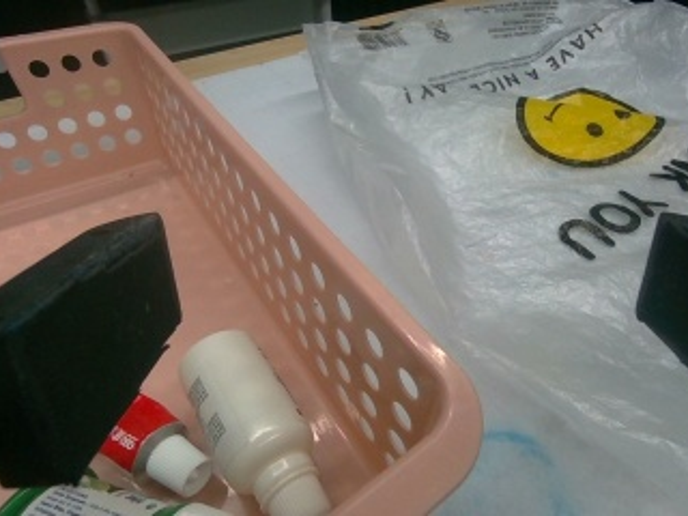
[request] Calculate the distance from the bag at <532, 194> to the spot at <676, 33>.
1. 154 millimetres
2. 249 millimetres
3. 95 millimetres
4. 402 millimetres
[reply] 2
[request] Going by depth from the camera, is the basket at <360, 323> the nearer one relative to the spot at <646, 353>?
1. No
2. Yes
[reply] 2
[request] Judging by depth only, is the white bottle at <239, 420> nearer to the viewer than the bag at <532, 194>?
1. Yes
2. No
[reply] 1
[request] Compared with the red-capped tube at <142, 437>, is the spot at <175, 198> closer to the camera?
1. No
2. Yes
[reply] 1
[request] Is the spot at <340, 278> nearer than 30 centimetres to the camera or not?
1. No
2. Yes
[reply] 2
